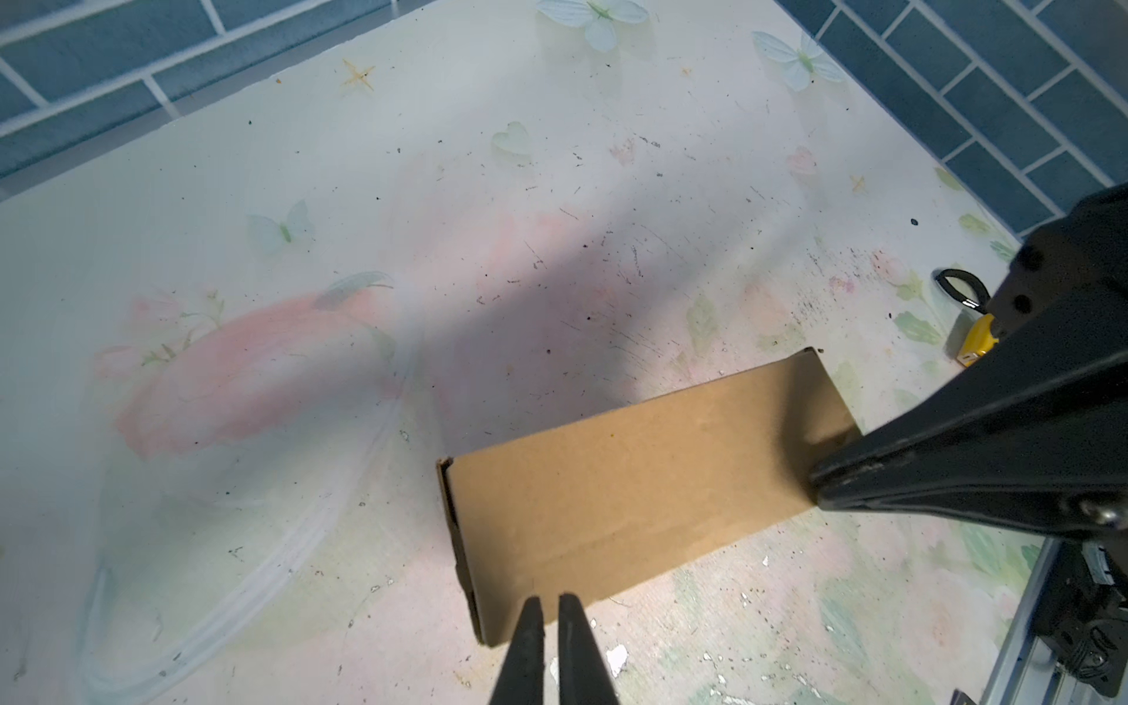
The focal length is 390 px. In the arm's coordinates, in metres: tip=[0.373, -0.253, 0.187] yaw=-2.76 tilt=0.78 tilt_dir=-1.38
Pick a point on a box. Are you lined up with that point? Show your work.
Box: pixel (581, 507)
Going straight down, the gripper lands at: (531, 598)
Offset right in the image ~ 0.016 m
Offset up in the image ~ 0.023 m
Image right, in the arm's axes = (cos(yaw), sin(yaw)) = (cos(-2.76), sin(-2.76)) = (-0.928, -0.372)
Image up, in the arm's axes = (-sin(yaw), cos(yaw)) = (0.372, -0.928)
Move = offset right * image right + offset up * image up = 0.016 * (-0.928, -0.372) + 0.023 * (0.372, -0.928) = (-0.006, -0.027) m
Target = tip + move = (0.373, -0.253) + (-0.006, -0.027) = (0.367, -0.280) m
Length of the move = sqrt((-0.006)**2 + (-0.027)**2) = 0.028 m
Lined up (within 0.02 m)? 0.028 >= 0.02, so no
